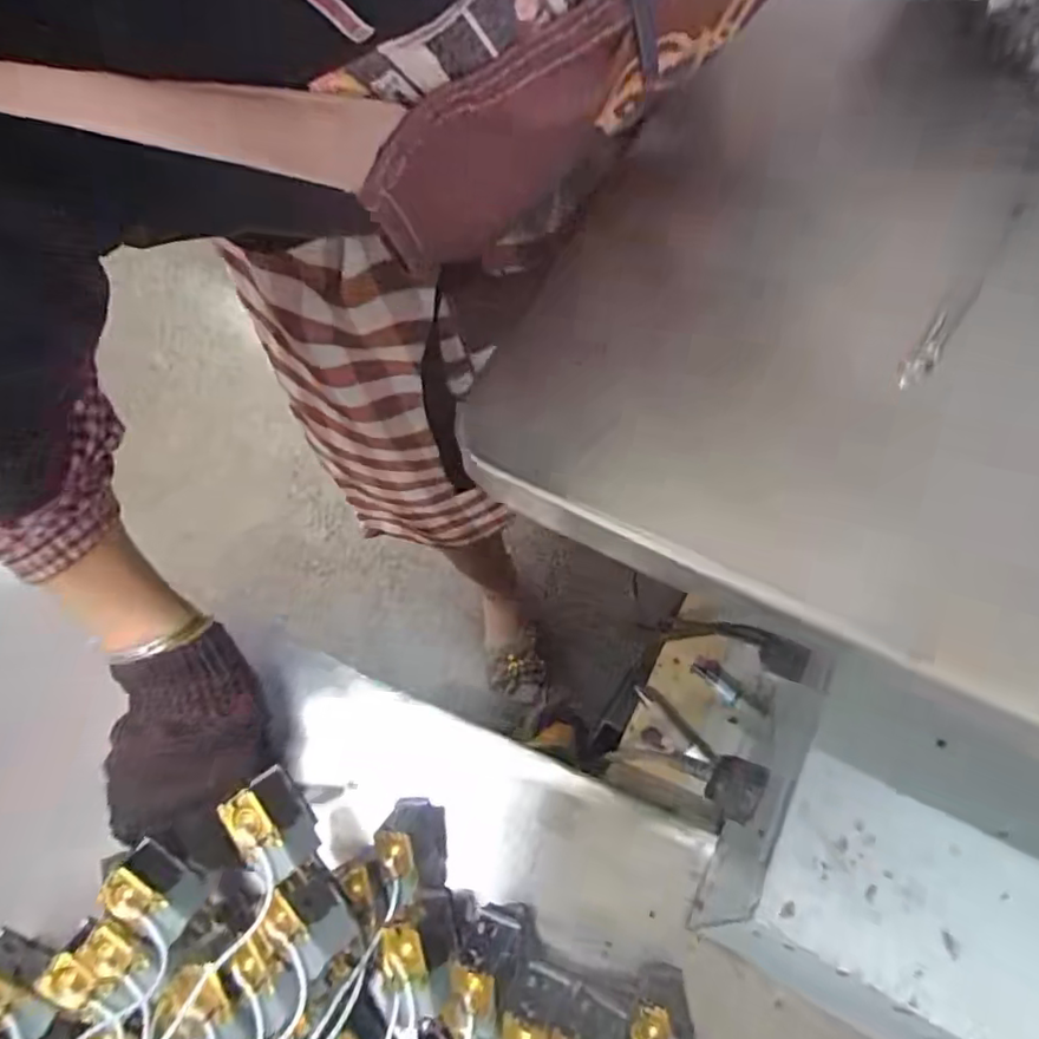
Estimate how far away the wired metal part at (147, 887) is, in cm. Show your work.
Edges: (111, 865), (190, 920)
Physical size ≈ 5.3 cm
Size in the image = √((190 - 111)² + (920 - 865)²) = 96 px
Focal length ≈ 720 px
Distance from the camera = focal length · physical size / size in the image = 720 · 5.3 / 96 = 39.8 cm
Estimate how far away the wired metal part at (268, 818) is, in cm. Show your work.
Edges: (244, 788), (297, 868)
Physical size ≈ 5.2 cm
Size in the image = √((297 - 244)² + (868 - 788)²) = 96 px
Distance from the camera = focal length · physical size / size in the image = 720 · 5.2 / 96 = 39.0 cm
